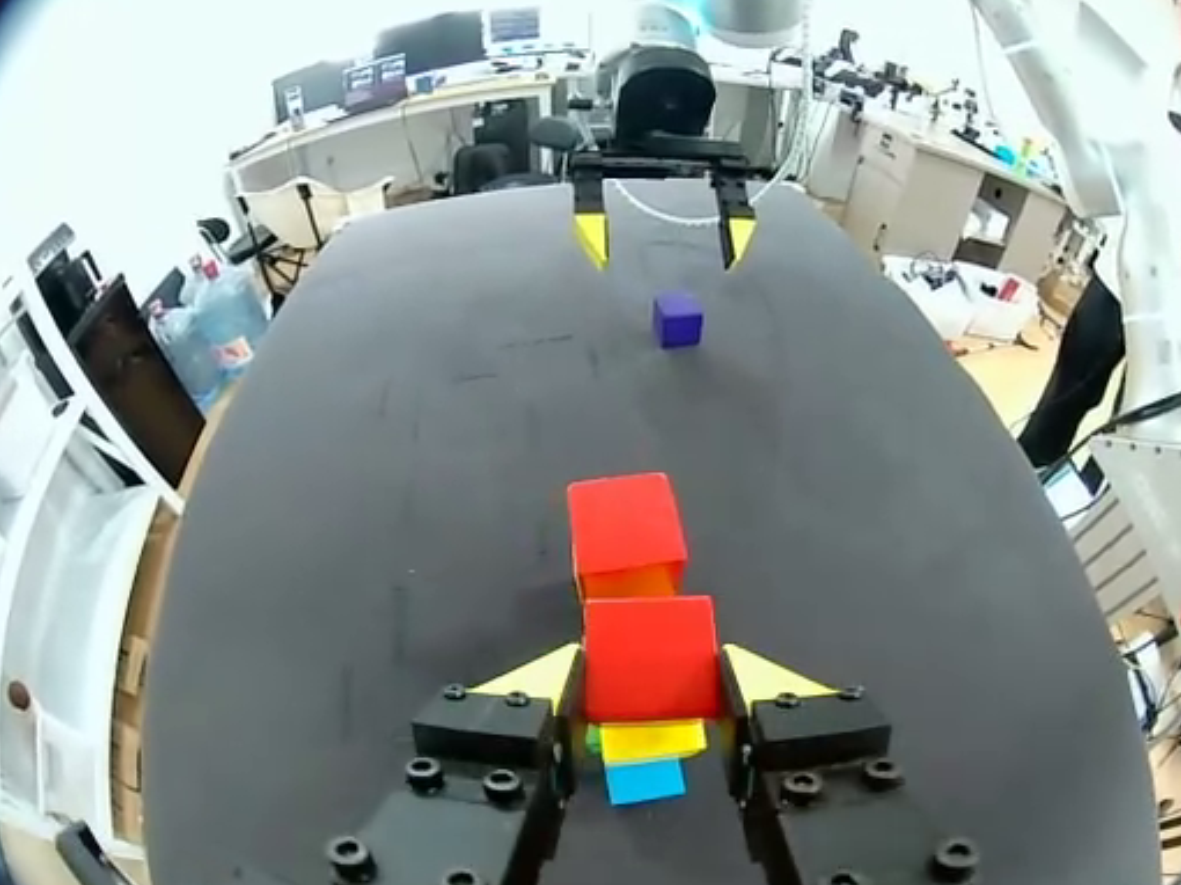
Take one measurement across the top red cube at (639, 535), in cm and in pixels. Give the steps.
Real size ≈ 3.0 cm
Edges: (573, 542), (682, 532)
Size in pixels = √((682 - 573)² + (542 - 532)²) = 109 px
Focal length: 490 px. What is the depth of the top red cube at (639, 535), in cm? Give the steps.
Distance from the camera = focal length · real size / size in pixels = 490 · 3.0 / 109 = 13.5 cm
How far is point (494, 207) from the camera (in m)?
0.542
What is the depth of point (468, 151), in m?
1.695
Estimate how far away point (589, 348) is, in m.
0.366
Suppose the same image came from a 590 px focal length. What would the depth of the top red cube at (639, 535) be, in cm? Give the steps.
Distance from the camera = focal length · real size / size in pixels = 590 · 3.0 / 109 = 16.2 cm
